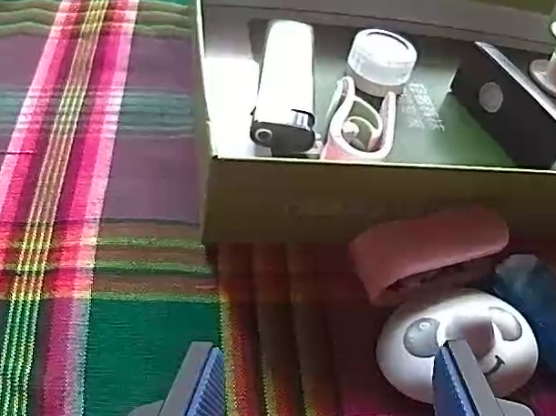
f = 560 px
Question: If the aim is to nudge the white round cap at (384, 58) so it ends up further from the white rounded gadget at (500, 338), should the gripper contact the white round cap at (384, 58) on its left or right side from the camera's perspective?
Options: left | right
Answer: right

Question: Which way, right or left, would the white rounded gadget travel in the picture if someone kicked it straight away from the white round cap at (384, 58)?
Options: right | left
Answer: right

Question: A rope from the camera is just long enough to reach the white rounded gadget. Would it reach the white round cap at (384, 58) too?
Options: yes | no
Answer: no

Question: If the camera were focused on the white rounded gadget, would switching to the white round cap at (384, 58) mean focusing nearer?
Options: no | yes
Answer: no

